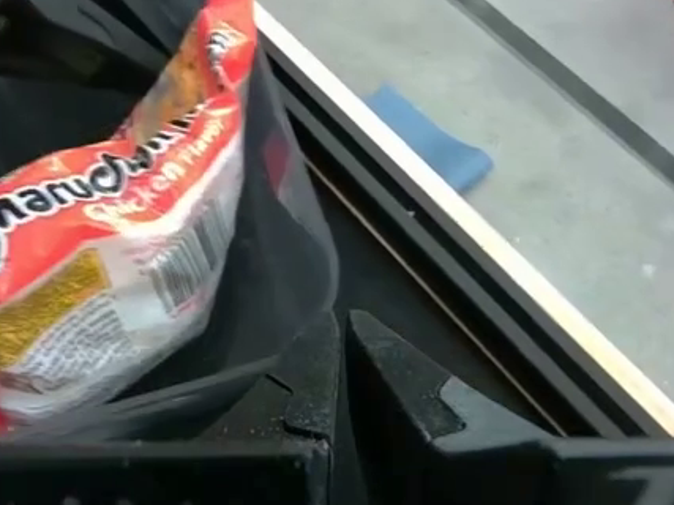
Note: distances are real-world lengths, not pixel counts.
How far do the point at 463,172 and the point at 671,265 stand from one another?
502mm

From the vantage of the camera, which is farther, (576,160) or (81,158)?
(576,160)

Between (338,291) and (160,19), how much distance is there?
121 millimetres

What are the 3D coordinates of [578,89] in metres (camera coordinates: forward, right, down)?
(1.411, 0.636, -0.433)

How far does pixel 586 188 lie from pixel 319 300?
126.0cm

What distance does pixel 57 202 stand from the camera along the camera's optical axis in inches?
4.21

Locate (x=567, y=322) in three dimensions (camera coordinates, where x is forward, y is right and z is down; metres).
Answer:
(0.196, 0.084, 0.026)

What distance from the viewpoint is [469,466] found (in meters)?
0.051

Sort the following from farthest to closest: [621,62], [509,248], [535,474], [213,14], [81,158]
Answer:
[621,62] → [509,248] → [213,14] → [81,158] → [535,474]

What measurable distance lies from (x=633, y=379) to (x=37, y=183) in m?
0.200

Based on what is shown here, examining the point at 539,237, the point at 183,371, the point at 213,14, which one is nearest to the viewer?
the point at 213,14

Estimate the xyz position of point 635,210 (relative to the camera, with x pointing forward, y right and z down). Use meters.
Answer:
(1.262, 0.698, -0.098)

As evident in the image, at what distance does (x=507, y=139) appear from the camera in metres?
1.319

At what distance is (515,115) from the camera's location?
1.353m

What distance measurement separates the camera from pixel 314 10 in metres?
1.452

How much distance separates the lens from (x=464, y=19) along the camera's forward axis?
4.861 ft

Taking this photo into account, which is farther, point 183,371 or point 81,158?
point 183,371

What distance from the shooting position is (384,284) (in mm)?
207

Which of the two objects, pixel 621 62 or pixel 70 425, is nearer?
pixel 70 425

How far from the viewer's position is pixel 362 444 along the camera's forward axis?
92mm

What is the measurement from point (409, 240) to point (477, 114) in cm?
123.7

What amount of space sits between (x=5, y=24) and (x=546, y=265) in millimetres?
1180

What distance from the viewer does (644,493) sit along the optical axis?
0.038 meters
